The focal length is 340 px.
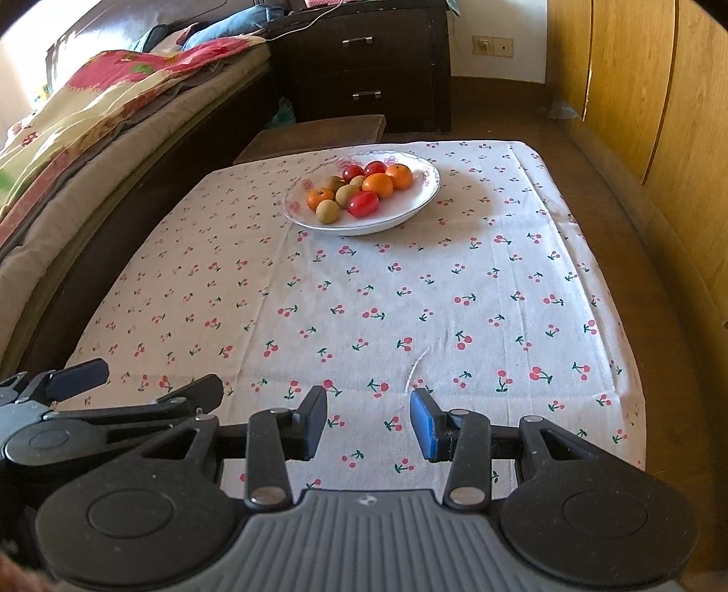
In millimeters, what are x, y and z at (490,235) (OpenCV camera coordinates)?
(130, -85, 333)

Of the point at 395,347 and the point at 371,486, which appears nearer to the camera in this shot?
the point at 371,486

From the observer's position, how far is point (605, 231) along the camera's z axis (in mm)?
682

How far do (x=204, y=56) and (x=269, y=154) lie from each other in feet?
1.262

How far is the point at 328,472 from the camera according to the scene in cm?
21.5

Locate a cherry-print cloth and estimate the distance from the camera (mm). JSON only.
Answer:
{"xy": [364, 296], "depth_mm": 308}

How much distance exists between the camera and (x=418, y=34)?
2.478ft

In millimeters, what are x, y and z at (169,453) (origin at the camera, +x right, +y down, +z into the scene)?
(-50, 35, 70)

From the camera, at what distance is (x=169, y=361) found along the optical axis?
290 mm

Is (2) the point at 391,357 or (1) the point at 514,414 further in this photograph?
(2) the point at 391,357

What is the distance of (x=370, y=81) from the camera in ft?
2.972

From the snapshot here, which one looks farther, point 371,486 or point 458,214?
point 458,214

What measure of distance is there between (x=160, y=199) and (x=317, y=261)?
38.1cm

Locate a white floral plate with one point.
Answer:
[409,207]

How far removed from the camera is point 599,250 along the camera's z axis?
0.652 metres

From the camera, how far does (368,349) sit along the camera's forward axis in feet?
0.891

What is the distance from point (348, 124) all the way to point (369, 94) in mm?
507

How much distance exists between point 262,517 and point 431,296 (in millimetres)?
262

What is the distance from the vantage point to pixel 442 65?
32.72 inches
